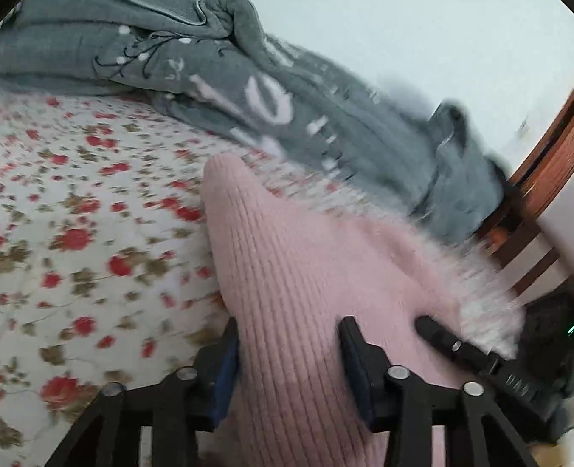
Is the point at <418, 107> or is the point at <117, 303> the farther one from the camera?
(a) the point at <418, 107> (b) the point at <117, 303>
Answer: a
Distance of the point at <425, 247> from the lens?
(a) 53.0 centimetres (b) 91.3 centimetres
Answer: a
depth check: the point at <158, 173> beyond the point at <116, 402>?
(a) Yes (b) No
Answer: a
How far apart, point to point, are the point at <116, 402> and the point at <425, 247>?
(a) 103.9 centimetres (b) 34.6 centimetres (c) 180.0 centimetres (d) 60.0 centimetres
Answer: d
How far off is the point at <117, 303> from the point at <444, 253>?
(a) 324.1 centimetres (b) 194.5 centimetres (c) 116.8 centimetres (d) 70.1 centimetres
Answer: d
